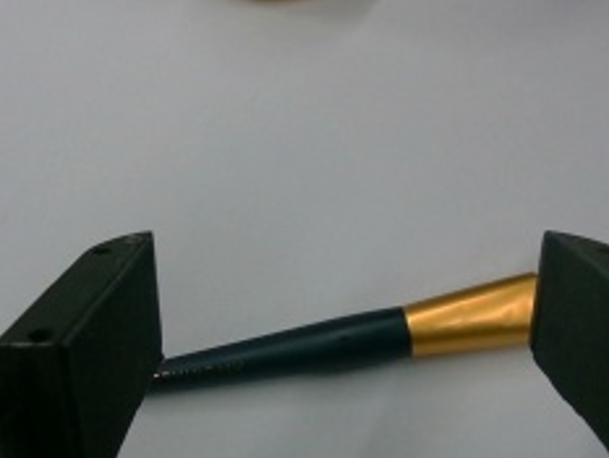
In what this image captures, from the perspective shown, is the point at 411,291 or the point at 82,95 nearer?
the point at 411,291

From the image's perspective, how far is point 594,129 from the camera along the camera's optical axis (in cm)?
24.4

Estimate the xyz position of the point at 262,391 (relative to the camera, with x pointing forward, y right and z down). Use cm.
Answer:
(19.0, -1.4, 5.4)

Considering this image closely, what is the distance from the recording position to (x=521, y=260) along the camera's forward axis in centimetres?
21.0

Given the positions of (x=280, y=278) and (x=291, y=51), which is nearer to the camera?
(x=280, y=278)

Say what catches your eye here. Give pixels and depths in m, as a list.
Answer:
- brush (338, 344): 0.186 m

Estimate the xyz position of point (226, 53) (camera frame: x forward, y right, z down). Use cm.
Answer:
(30.5, -4.2, -9.4)

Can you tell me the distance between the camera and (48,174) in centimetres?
26.4

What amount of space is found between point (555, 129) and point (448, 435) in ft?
0.472

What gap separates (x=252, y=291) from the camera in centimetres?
21.4

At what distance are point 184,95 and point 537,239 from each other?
181 millimetres

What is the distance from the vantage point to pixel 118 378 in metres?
0.081

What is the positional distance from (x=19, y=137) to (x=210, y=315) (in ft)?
0.497

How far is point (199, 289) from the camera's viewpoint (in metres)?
0.217

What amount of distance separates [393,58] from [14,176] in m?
0.193

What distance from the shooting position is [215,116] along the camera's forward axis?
0.907 feet

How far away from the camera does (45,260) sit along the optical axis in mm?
233

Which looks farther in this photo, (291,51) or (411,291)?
(291,51)
